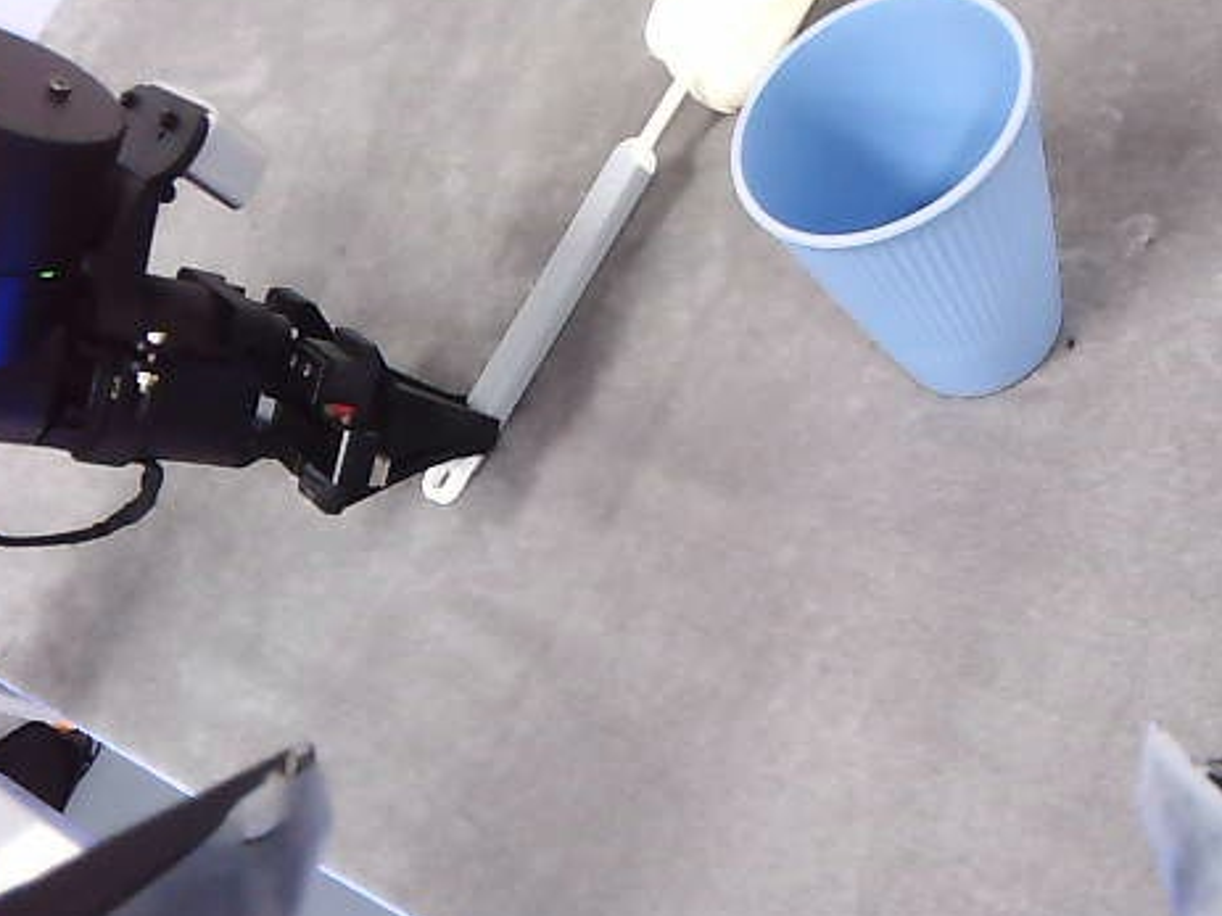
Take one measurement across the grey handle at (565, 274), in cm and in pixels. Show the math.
Physical span ≈ 12.8 cm
Endpoints: (483, 413), (643, 146)
Apparent span = √((643 − 483)² + (413 − 146)²) = 311 px
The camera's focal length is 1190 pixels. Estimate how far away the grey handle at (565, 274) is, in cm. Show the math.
Distance = focal length × physical span / apparent span = 1190 × 12.8 / 311 = 49.0 cm
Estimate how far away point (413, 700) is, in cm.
44.8
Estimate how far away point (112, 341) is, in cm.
34.9
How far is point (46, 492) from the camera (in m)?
0.60
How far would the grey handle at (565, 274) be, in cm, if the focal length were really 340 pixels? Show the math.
Distance = focal length × physical span / apparent span = 340 × 12.8 / 311 = 14.0 cm
